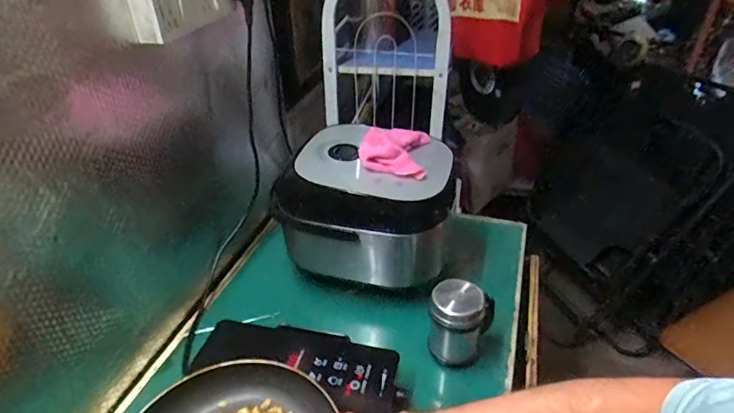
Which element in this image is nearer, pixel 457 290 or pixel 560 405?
pixel 560 405

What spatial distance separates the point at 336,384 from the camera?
70.7 cm

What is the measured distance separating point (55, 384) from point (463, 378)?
0.634 meters

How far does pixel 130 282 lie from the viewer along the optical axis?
2.533ft

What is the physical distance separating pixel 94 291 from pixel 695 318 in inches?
73.07

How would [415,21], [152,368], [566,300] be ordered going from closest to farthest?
1. [152,368]
2. [415,21]
3. [566,300]

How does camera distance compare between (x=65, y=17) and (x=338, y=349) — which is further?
(x=338, y=349)

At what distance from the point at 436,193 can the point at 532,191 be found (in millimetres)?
1236

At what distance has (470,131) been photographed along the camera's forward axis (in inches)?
73.23

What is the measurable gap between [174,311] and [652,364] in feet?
6.584

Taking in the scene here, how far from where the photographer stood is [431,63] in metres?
1.138

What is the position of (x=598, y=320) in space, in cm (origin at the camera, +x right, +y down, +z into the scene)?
(103.1, 51.0, 212.9)

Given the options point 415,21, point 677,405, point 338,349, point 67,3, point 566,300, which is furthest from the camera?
point 566,300

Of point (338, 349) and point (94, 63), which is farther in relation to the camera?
point (338, 349)

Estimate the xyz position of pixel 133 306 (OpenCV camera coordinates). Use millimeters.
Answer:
(-387, 166, 791)

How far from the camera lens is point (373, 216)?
861 mm

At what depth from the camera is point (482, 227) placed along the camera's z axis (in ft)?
3.568

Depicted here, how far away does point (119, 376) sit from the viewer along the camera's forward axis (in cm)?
78.7

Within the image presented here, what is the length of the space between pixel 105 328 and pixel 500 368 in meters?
0.658

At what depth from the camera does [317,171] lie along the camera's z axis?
879mm

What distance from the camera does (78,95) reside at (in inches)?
24.66

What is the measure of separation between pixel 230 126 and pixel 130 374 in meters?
0.480

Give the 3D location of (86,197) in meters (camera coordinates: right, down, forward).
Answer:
(-0.391, -0.012, 0.665)
